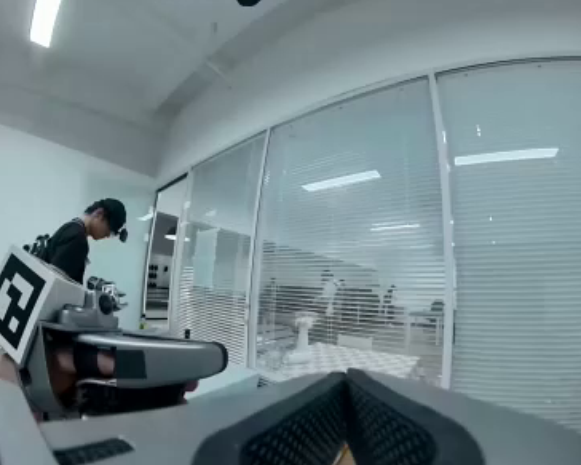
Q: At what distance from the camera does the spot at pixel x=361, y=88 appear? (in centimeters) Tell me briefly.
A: Somewhere near 120 cm.
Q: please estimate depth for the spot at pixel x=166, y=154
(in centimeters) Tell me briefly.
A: Somewhere near 275 cm.
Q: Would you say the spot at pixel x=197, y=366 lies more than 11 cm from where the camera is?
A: Yep.
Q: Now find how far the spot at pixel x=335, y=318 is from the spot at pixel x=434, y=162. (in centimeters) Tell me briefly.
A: I'd say 83 cm.
